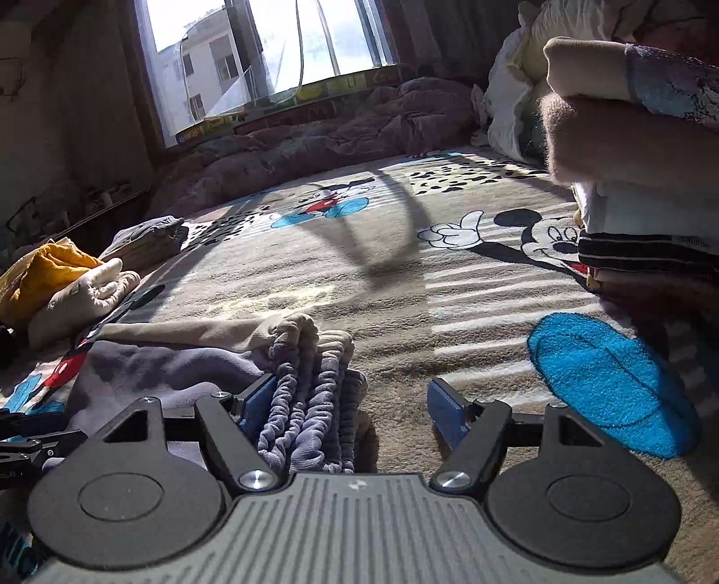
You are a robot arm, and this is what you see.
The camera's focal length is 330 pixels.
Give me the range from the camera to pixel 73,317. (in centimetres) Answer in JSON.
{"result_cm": 38.5}
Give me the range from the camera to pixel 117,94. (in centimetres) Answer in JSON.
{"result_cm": 132.1}
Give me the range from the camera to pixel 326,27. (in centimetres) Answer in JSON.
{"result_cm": 120.7}
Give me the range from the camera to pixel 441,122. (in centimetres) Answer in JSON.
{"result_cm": 104.8}
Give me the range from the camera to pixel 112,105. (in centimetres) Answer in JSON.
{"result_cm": 135.4}
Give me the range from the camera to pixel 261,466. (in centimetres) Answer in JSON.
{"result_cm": 6.2}
